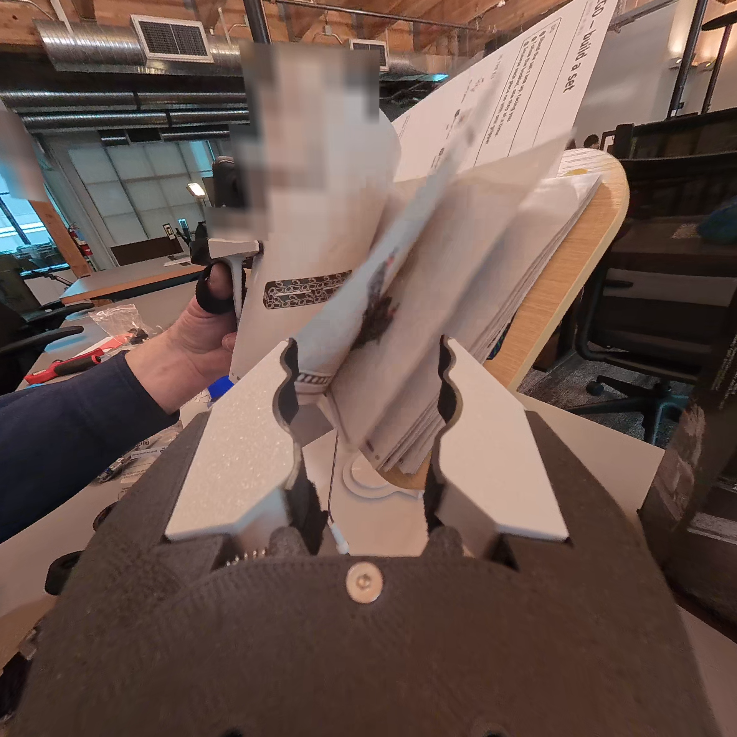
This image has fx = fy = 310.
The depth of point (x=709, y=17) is 174.6 inches.
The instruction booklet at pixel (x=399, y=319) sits 7.4 inches from the camera.
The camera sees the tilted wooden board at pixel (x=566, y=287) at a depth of 6.4 inches.
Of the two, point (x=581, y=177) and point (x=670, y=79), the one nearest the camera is point (x=581, y=177).
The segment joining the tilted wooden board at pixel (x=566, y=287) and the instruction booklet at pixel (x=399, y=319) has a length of 3.5 inches.
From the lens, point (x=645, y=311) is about 35.8 inches away.
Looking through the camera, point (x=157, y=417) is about 12.3 inches away.
